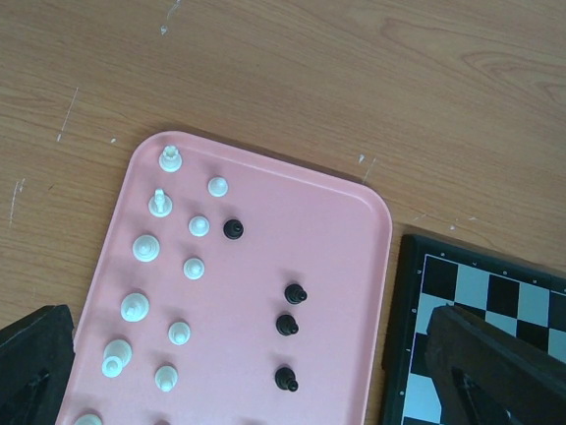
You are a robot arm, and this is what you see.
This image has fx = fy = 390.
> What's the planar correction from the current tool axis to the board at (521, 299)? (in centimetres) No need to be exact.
The sideways and vertical offset from the gripper's axis to the board at (521, 299) is 24 centimetres right and 15 centimetres down.
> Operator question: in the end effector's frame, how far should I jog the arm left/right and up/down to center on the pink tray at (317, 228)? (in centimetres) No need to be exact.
The gripper should go 6 centimetres right and 9 centimetres down.
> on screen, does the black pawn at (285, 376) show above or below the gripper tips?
In the image, the black pawn at (285, 376) is below the gripper tips.
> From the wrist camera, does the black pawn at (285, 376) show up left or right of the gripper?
My answer: right.
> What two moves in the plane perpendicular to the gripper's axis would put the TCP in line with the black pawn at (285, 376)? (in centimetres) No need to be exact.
You'd move 3 centimetres right and 17 centimetres down.
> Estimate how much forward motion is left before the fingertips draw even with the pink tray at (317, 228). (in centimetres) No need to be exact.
21 centimetres more.
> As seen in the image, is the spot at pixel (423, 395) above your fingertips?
No.
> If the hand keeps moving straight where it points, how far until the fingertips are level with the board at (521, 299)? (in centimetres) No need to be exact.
About 19 centimetres, forward only.
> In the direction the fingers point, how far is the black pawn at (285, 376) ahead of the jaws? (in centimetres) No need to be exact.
Close to 13 centimetres.
